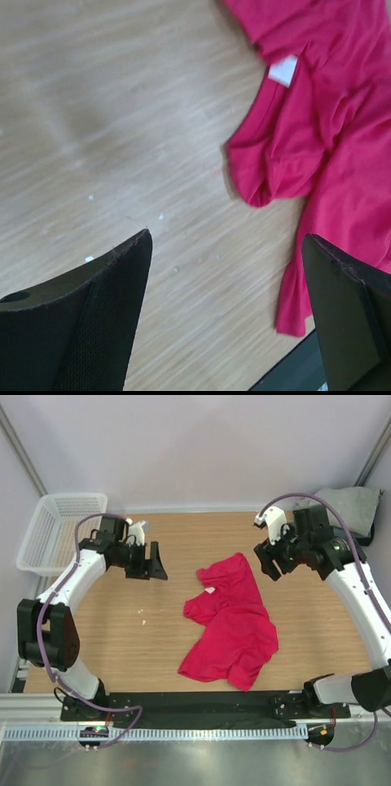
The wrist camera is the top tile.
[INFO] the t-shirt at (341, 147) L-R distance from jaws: 0.114 metres right
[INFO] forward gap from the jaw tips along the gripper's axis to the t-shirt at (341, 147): 0.170 metres
